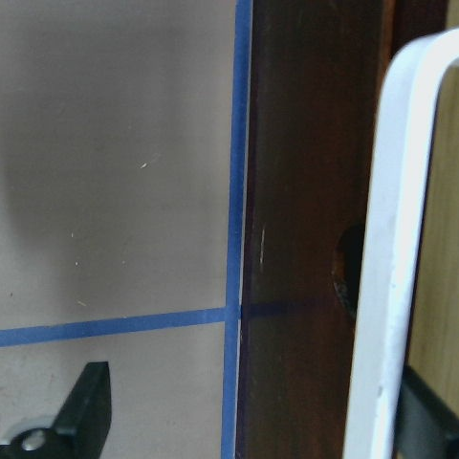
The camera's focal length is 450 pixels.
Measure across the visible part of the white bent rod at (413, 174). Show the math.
True size ≈ 11.3 cm
Opposite edges: (348, 409), (455, 29)
Apparent size = √((455 - 348)² + (409 - 29)²) = 395 px
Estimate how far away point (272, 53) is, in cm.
24.3
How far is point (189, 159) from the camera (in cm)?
27.0
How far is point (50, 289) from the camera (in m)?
0.260
